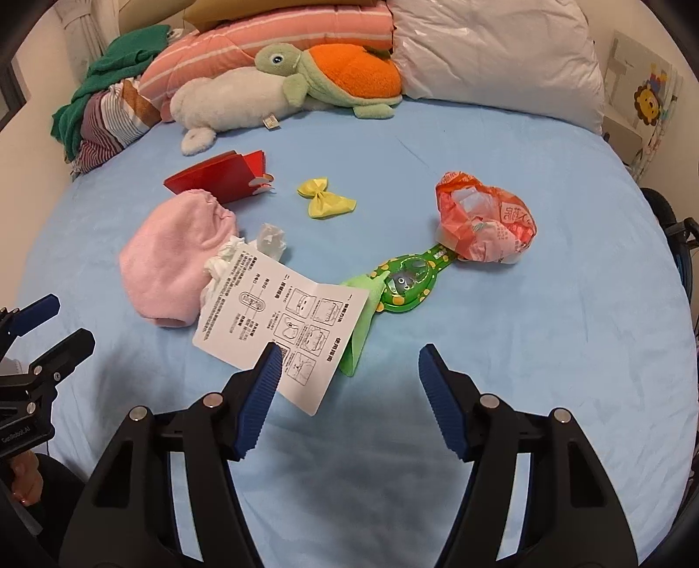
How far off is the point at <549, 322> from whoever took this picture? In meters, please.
0.188 m

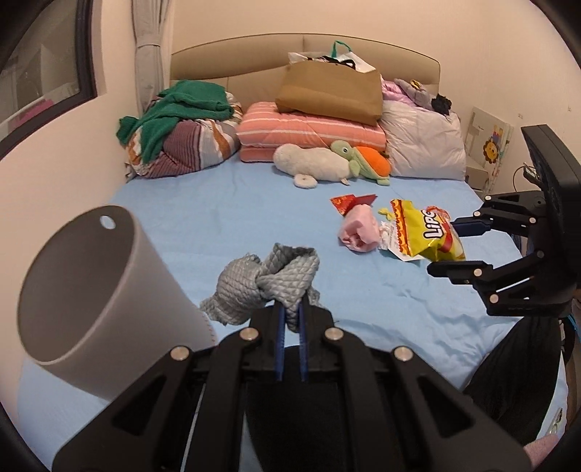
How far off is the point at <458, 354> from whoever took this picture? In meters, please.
0.321 m

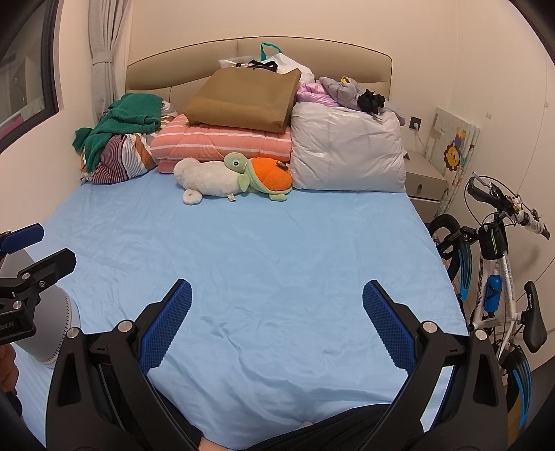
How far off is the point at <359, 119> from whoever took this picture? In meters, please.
0.652 m

